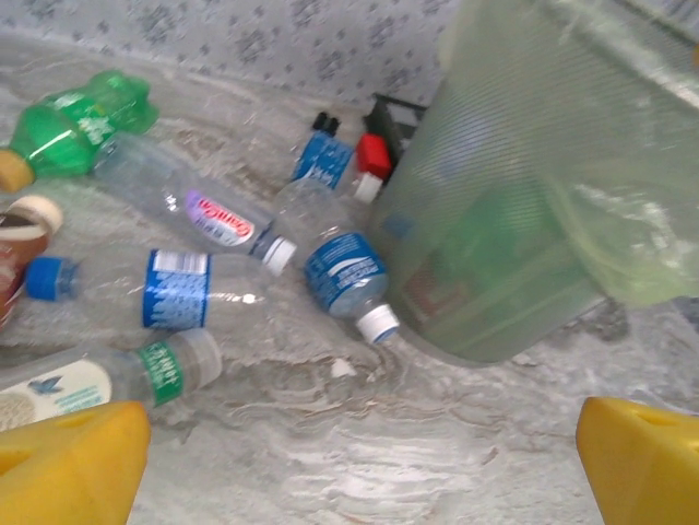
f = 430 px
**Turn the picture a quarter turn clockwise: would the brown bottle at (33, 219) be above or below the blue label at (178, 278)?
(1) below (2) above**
2

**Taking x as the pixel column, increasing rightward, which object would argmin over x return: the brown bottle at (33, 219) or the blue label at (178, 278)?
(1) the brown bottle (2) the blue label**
1

